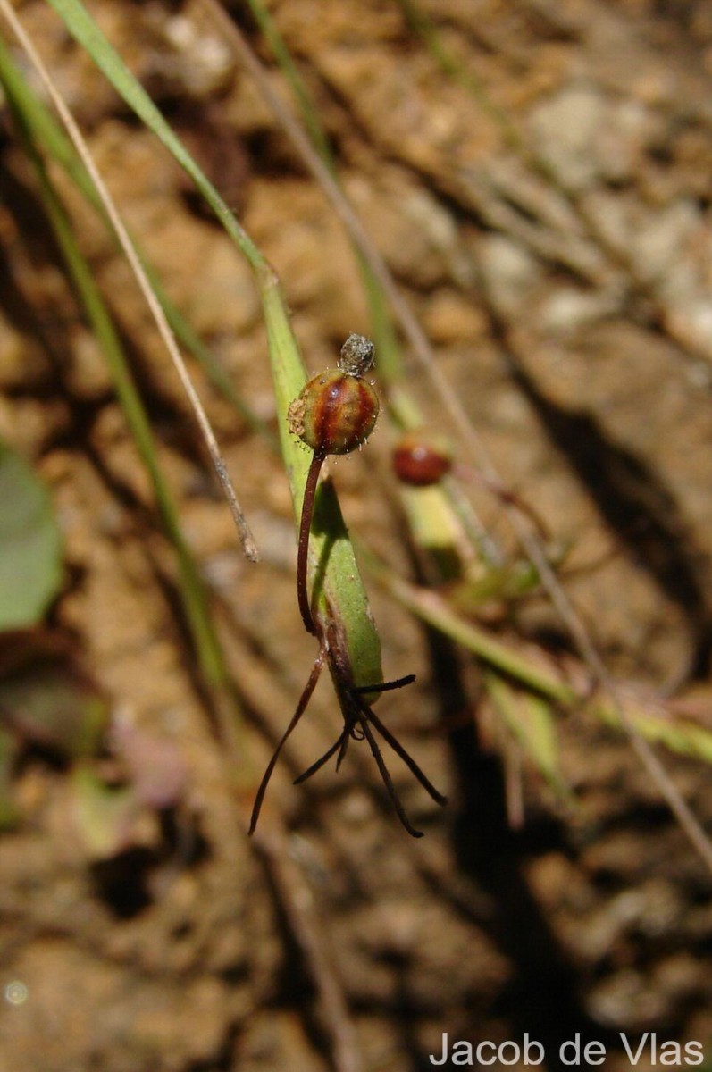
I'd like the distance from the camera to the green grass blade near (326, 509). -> approximately 66 millimeters
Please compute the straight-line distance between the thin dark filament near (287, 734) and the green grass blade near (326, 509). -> approximately 11 millimeters
